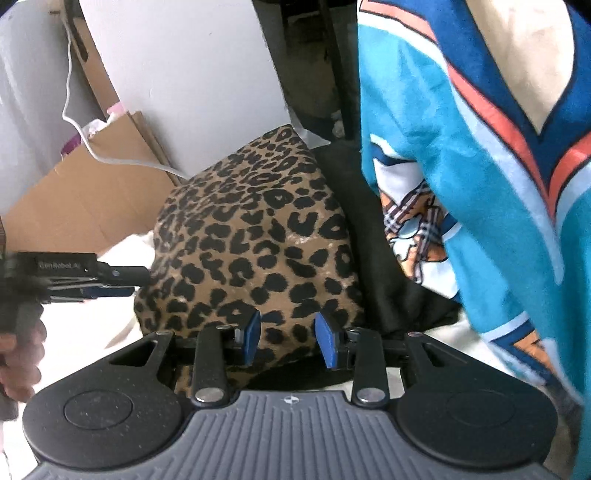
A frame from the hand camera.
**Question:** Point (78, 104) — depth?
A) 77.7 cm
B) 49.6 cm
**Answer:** B

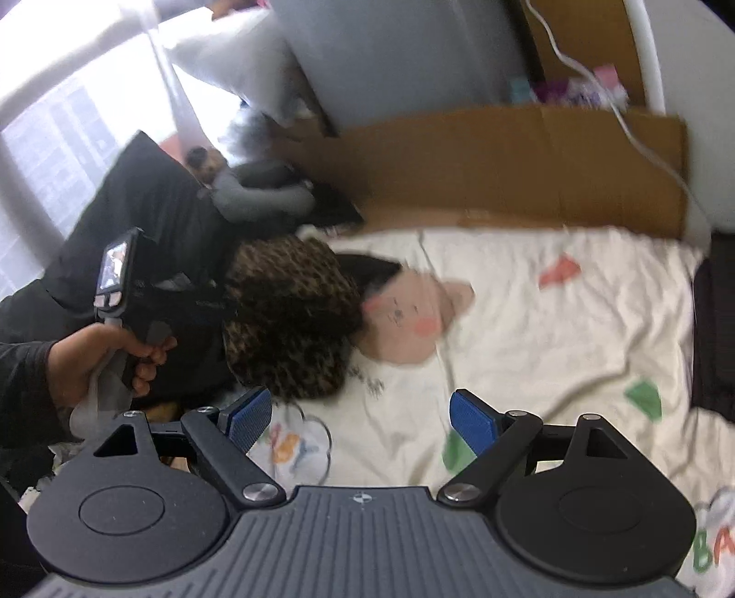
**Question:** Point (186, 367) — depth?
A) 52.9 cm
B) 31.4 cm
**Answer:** A

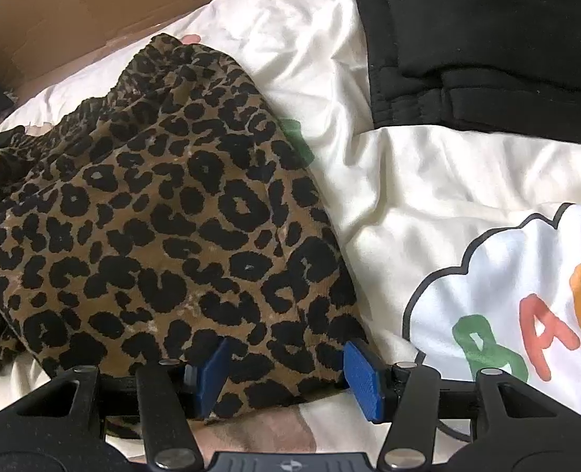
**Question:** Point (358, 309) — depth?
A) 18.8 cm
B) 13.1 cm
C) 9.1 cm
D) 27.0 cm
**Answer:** A

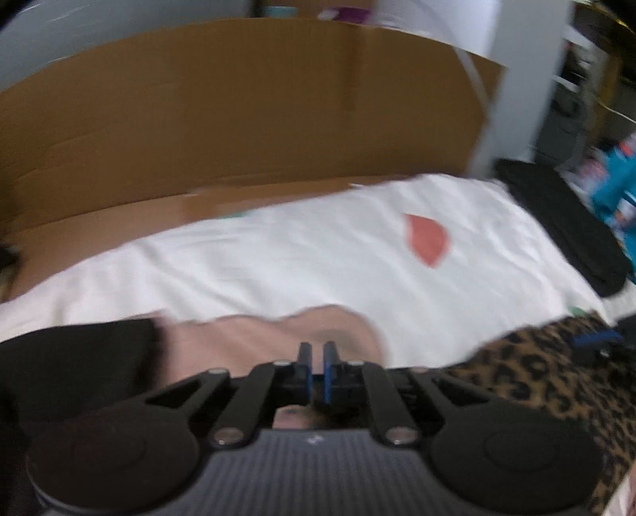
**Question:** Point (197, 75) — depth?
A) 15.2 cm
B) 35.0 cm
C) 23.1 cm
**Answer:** C

